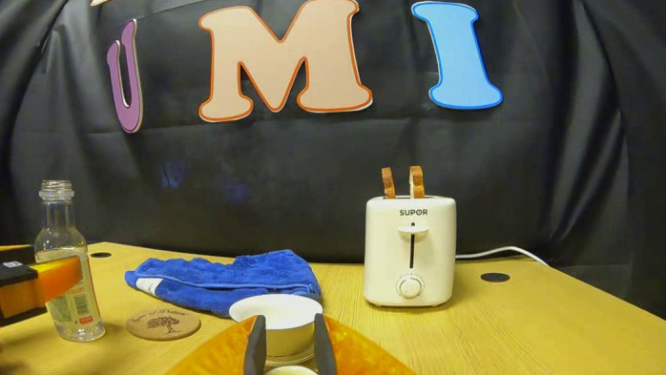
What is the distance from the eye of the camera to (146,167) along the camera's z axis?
0.676 metres

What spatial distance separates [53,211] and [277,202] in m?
0.466

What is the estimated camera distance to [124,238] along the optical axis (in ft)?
2.326

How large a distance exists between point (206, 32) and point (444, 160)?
661 millimetres

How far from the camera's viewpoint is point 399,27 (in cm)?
58.3

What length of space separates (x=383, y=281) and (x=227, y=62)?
2.009 ft

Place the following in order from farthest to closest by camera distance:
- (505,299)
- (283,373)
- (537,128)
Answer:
(537,128) → (505,299) → (283,373)

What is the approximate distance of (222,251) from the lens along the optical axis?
0.698m

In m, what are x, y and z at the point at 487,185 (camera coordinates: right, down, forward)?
(0.323, -0.005, 0.576)

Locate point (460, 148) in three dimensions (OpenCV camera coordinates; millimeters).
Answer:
(264, -90, 583)

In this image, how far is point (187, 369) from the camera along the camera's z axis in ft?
0.261

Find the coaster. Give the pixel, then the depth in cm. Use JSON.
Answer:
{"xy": [162, 324], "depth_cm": 29.6}

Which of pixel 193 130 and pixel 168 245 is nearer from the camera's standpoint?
pixel 193 130

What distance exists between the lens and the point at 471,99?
568mm

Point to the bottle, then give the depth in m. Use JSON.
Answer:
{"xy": [84, 312], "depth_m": 0.217}

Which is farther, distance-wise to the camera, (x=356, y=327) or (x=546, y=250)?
(x=546, y=250)

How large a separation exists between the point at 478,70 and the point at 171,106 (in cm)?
72.7

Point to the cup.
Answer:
[280, 320]

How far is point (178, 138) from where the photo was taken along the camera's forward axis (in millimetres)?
657

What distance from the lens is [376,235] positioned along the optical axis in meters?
0.401
